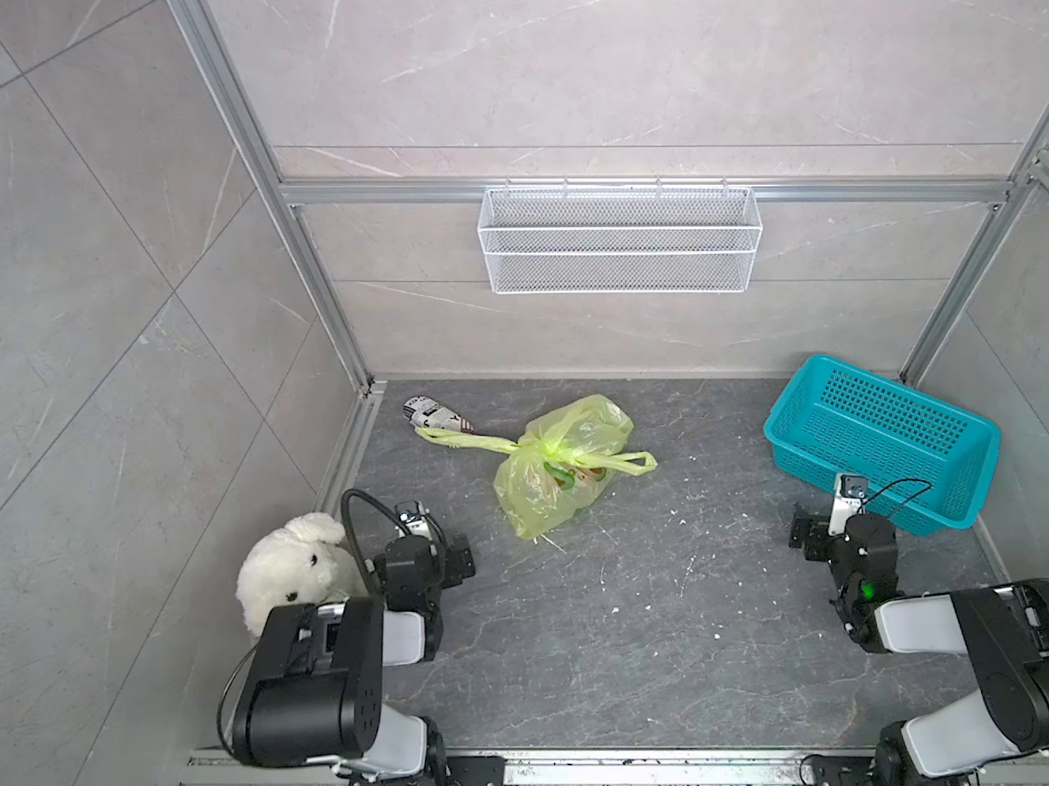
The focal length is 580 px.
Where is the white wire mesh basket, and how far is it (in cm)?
(691, 246), 90.0 cm
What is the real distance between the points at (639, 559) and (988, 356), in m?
0.726
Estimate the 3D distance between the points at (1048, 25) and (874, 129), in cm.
23.0
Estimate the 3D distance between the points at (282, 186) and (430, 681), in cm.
80.4
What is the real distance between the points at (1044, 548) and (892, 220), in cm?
59.6
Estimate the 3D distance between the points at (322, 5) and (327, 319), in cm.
52.2
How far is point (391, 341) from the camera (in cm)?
119.5
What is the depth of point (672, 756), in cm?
78.4
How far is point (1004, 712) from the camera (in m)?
0.474
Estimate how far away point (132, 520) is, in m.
0.689
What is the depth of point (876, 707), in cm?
82.1
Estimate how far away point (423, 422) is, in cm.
111.7
